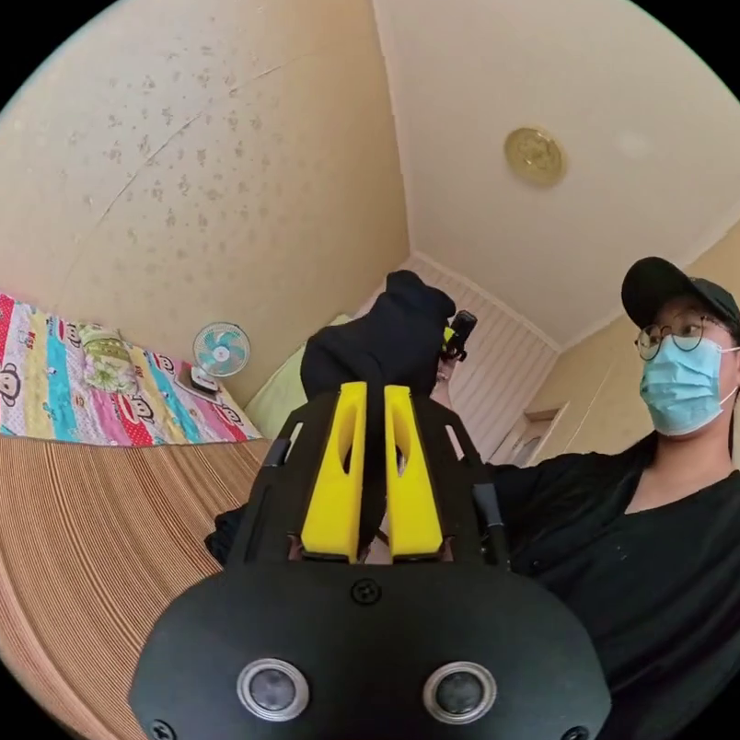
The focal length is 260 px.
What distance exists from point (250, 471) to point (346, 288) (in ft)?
6.57

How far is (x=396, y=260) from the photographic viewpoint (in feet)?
9.74

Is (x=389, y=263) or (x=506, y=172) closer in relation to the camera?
(x=506, y=172)

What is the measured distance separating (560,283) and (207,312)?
277.0 centimetres

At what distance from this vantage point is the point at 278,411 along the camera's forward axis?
7.671 ft

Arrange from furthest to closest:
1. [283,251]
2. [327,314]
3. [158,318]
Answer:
[327,314] → [283,251] → [158,318]

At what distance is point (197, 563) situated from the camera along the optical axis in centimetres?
50.6

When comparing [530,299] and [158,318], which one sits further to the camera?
[530,299]

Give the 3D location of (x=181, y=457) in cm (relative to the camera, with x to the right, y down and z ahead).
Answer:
(-76.1, 33.8, 84.6)

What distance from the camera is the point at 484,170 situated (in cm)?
151.0

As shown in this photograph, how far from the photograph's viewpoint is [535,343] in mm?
2469

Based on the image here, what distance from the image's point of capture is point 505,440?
2.24 metres

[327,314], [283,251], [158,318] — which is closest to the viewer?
[158,318]

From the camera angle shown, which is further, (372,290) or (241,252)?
(372,290)

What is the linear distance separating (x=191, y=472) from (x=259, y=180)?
1570 millimetres

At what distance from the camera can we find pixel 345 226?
6.700ft

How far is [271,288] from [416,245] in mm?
1925

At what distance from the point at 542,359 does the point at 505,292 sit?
81.8cm

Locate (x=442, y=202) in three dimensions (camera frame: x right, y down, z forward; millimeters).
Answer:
(660, -1571, 2104)

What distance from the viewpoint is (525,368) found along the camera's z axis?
2418 mm

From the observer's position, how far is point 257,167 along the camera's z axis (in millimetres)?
1165

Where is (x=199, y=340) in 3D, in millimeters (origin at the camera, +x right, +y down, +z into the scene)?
(-1031, -194, 1377)

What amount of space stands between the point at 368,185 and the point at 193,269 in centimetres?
152.8
